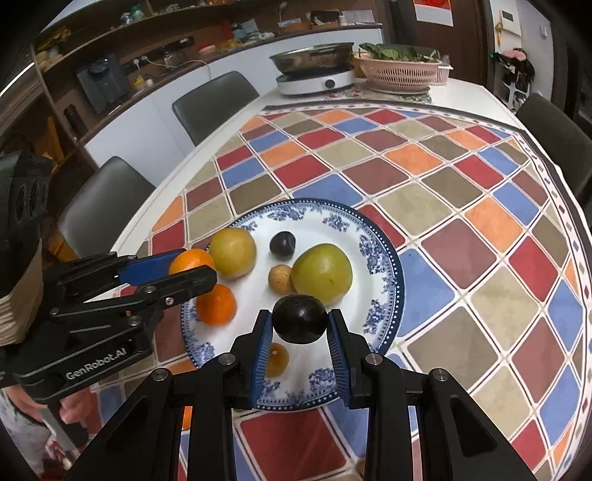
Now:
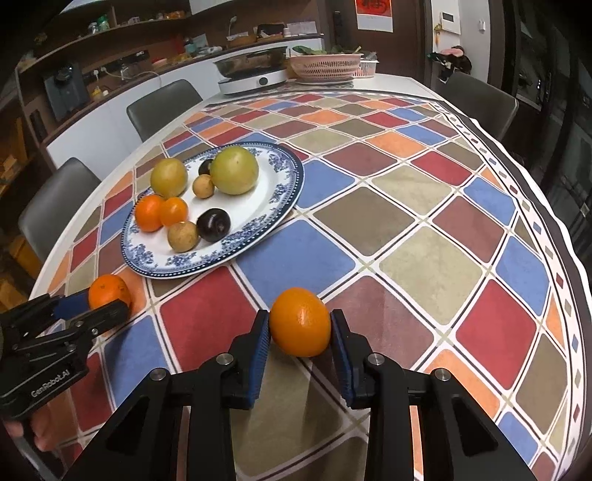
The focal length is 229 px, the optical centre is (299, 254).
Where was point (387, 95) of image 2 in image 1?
[471, 120]
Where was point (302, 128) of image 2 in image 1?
[391, 178]
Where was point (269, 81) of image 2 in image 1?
[336, 84]
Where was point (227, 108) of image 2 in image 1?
[291, 117]
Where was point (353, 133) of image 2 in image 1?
[451, 197]
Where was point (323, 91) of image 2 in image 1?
[400, 105]
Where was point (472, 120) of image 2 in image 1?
[556, 170]
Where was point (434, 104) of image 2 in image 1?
[518, 138]
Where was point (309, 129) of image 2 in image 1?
[400, 182]
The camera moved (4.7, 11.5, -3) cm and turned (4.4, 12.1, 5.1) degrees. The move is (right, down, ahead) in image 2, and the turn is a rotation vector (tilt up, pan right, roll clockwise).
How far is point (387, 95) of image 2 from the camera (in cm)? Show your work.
Match in image 1: (471, 120)
Lens distortion: too large to triangulate
Depth ≈ 45.6 cm
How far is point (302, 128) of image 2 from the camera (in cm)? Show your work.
Match in image 1: (391, 178)
Lens distortion: too large to triangulate
Depth ≈ 32.5 cm
